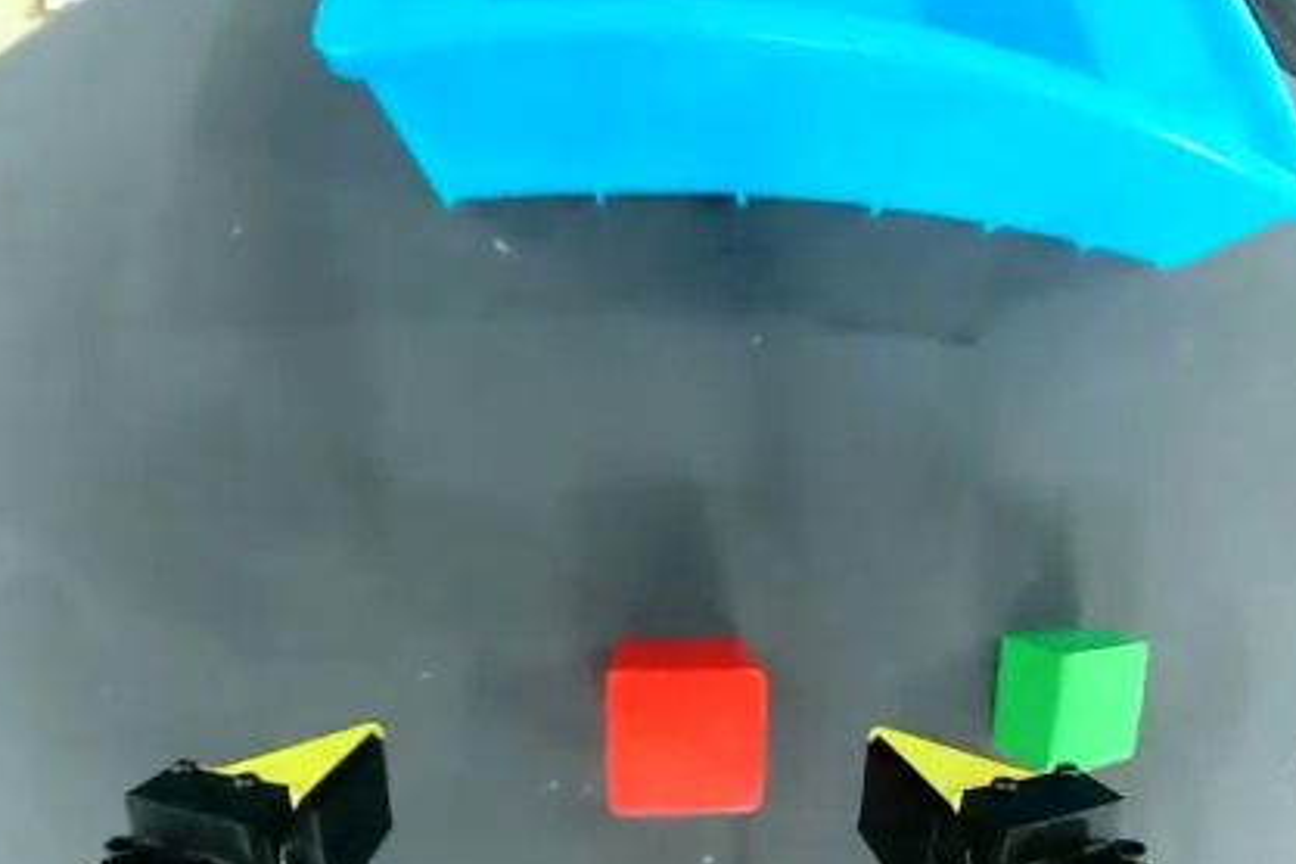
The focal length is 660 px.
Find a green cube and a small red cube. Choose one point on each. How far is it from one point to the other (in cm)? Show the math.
Green cube: at (1070, 685), depth ≈ 11.8 cm
Small red cube: at (682, 700), depth ≈ 11.7 cm
Gap in the image plane ≈ 9.0 cm
Depth gap = 11.8 − 11.7 = 0.1 cm
Distance = √(gap in the image plane² + depth gap²) = √(9.0² + 0.1²) = 9.0 cm
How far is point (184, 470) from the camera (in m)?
0.144
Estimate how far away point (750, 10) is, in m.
0.078
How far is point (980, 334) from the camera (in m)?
0.148
